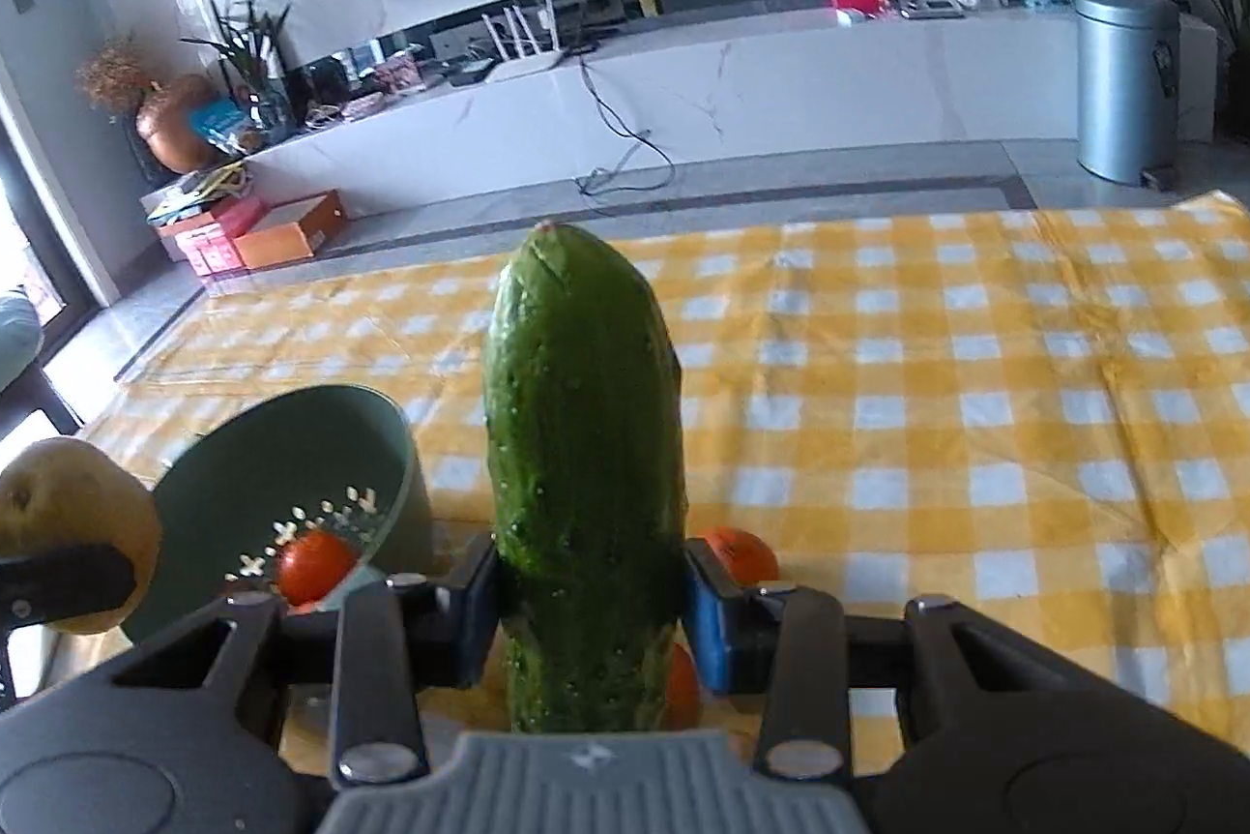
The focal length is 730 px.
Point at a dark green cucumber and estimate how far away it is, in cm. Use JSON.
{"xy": [586, 463], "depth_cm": 11.5}
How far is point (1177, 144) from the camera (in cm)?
113.1
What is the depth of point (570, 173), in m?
1.852
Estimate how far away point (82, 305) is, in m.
2.390
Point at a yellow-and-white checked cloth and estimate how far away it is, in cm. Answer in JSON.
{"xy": [1038, 406], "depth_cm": 35.2}
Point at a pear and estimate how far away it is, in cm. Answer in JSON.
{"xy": [68, 532], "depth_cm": 15.8}
